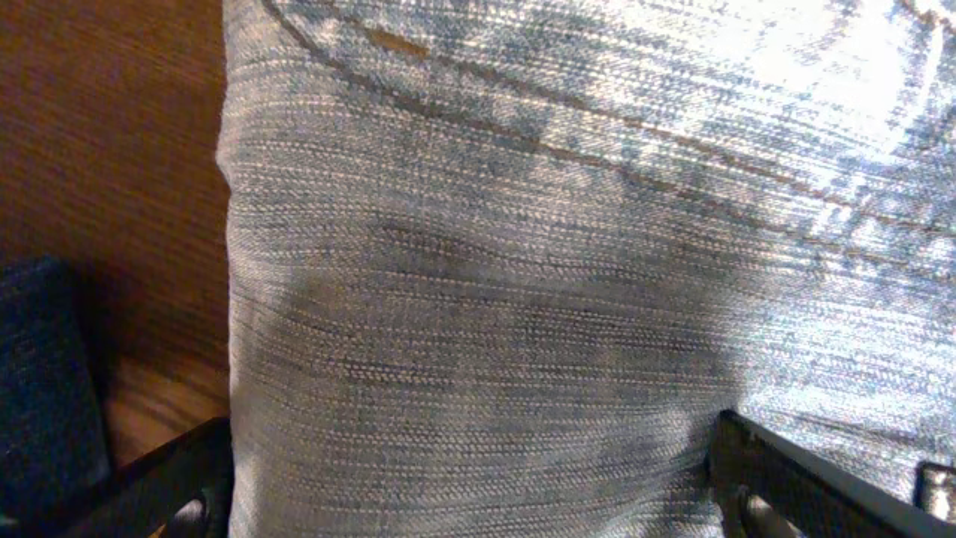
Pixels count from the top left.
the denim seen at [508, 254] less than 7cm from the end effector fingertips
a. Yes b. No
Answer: a
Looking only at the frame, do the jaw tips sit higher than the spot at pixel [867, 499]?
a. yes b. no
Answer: a
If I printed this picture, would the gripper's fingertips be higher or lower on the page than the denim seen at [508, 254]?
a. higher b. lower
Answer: b
